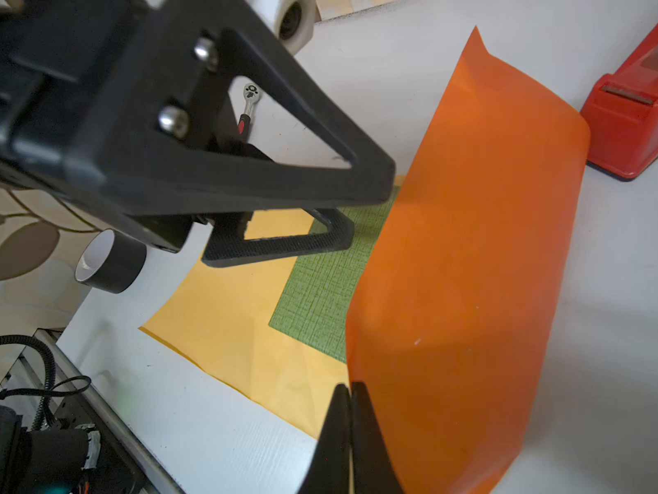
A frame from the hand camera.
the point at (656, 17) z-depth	24.3 cm.
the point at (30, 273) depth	52.6 cm.
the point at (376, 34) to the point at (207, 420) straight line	56.9 cm.
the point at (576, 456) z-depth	16.2 cm.
